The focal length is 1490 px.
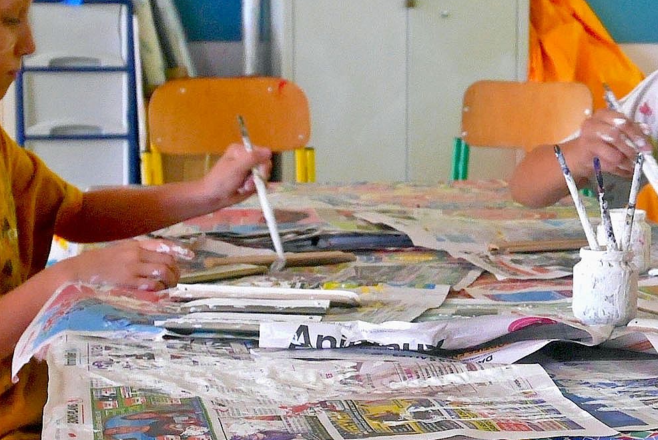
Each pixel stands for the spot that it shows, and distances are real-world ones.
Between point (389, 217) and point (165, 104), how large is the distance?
1.22 metres

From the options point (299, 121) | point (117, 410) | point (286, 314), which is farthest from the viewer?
point (299, 121)

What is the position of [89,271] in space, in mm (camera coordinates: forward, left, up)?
(1598, 248, -54)

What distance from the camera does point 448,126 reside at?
5.64 metres

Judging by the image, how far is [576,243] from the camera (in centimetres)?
203

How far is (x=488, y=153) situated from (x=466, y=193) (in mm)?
3132

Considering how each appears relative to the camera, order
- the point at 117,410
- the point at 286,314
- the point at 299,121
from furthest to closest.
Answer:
1. the point at 299,121
2. the point at 286,314
3. the point at 117,410

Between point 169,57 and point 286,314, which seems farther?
point 169,57

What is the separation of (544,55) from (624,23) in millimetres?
526

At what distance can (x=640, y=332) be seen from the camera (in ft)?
4.29

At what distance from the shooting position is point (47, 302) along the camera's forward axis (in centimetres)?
159

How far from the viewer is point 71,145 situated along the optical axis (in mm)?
5394

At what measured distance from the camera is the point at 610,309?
1.41 meters

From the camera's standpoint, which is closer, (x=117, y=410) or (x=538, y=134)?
(x=117, y=410)

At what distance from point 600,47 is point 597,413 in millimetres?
5113

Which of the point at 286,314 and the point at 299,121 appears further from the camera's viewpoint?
the point at 299,121

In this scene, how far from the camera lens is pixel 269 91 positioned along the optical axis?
3.53 m

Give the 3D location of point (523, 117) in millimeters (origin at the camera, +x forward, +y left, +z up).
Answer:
(3656, -478, 252)

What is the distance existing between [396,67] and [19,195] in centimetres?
360

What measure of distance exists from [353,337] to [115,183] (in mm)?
4200

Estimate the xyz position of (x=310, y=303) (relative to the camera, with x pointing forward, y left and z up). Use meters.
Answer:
(1.52, 0.02, -0.08)

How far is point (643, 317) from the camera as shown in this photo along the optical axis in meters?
1.47

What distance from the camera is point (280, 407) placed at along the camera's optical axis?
1119 millimetres
